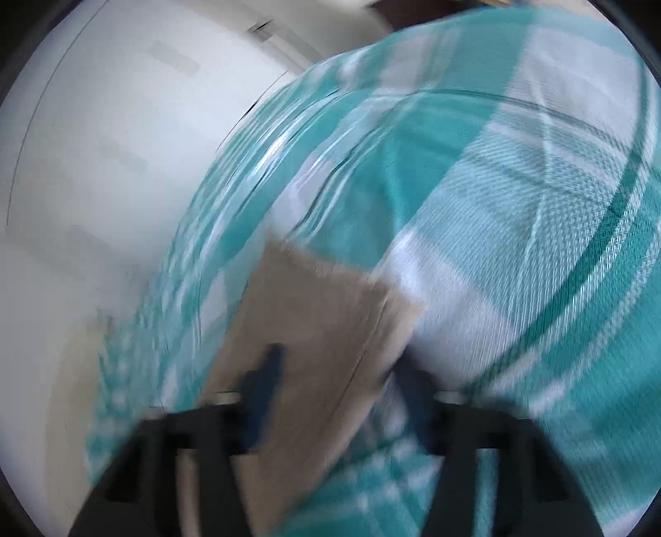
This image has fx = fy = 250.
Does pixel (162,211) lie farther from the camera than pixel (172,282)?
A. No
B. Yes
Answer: B.
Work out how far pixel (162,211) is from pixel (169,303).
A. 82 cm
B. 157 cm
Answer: B.
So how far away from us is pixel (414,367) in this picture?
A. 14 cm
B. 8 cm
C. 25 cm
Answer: B.
